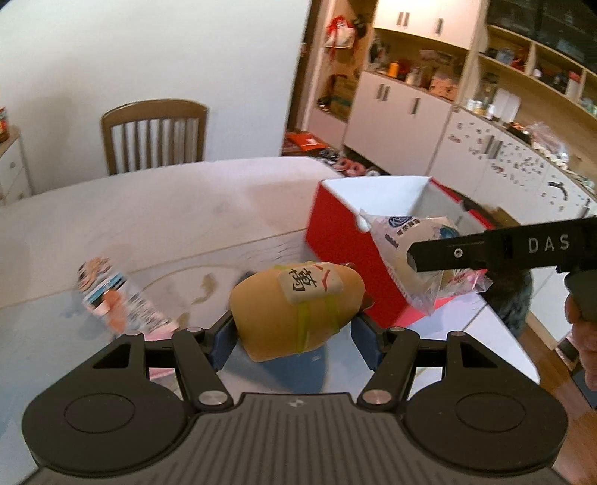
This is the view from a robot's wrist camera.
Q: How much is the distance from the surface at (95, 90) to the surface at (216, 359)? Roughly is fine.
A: Approx. 47 inches
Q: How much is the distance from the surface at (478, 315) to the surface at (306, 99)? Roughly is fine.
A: Approx. 122 inches
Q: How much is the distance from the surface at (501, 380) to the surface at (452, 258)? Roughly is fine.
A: Approx. 3 inches
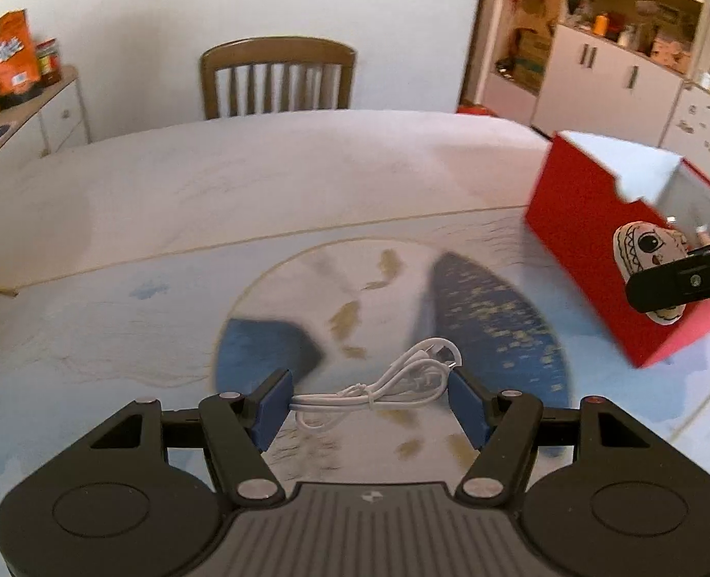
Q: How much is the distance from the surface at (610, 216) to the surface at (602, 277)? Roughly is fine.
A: Approx. 2 inches
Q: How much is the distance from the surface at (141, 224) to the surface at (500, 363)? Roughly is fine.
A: Approx. 13 inches
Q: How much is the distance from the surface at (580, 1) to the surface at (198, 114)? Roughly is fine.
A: Approx. 98 inches
